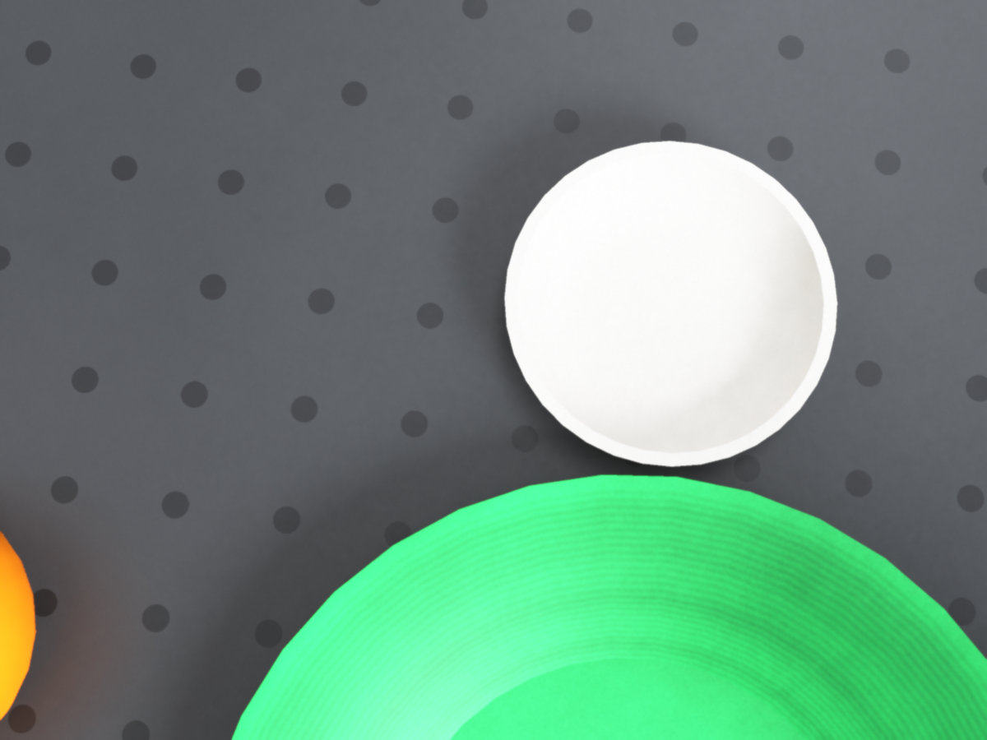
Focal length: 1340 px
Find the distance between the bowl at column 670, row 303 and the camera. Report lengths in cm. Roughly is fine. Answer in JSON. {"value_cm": 33}
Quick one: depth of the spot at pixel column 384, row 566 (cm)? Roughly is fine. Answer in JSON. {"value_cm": 31}
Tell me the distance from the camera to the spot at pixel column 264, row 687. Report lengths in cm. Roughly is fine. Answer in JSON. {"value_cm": 30}
